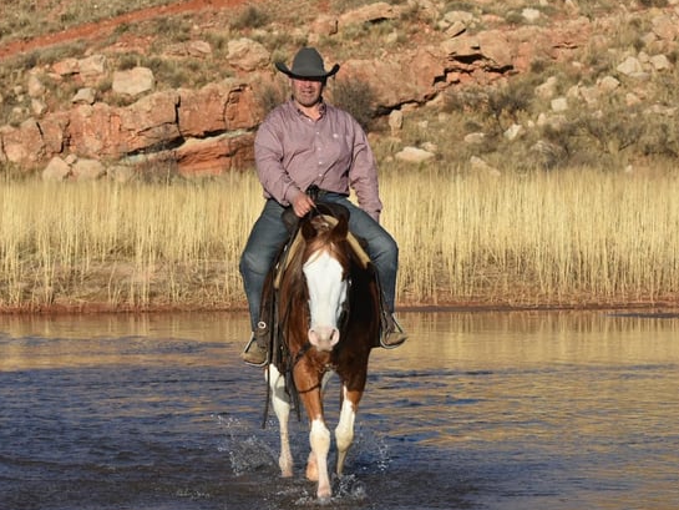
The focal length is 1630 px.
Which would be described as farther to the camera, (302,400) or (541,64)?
(541,64)

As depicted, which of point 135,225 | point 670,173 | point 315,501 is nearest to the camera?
point 315,501

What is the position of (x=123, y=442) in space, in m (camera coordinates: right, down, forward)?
(-1.46, 1.27, 11.15)

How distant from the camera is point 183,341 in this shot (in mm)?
17349

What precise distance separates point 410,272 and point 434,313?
1642mm

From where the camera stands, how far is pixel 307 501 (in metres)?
9.20

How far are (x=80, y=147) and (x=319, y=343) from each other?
36307 millimetres

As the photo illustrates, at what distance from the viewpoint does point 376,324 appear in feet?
31.0

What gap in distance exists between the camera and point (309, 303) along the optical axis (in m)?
8.57

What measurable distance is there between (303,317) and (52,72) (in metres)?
39.4

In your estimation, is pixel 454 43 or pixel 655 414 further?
pixel 454 43

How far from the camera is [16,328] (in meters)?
19.0

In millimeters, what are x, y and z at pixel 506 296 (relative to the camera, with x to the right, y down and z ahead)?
(2206, 543, 21538)

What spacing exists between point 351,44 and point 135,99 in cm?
709

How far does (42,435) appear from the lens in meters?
11.4

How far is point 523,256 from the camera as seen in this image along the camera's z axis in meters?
22.7

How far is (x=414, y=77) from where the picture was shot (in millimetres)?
46077

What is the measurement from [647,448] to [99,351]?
23.9ft

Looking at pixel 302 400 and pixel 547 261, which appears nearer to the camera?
pixel 302 400

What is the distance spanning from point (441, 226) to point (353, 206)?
13.4 m

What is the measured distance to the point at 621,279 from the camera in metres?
21.9

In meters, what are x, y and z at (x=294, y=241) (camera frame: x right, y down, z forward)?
(-0.26, -0.08, 9.45)

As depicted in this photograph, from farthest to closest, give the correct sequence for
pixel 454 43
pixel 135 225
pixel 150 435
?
pixel 454 43
pixel 135 225
pixel 150 435
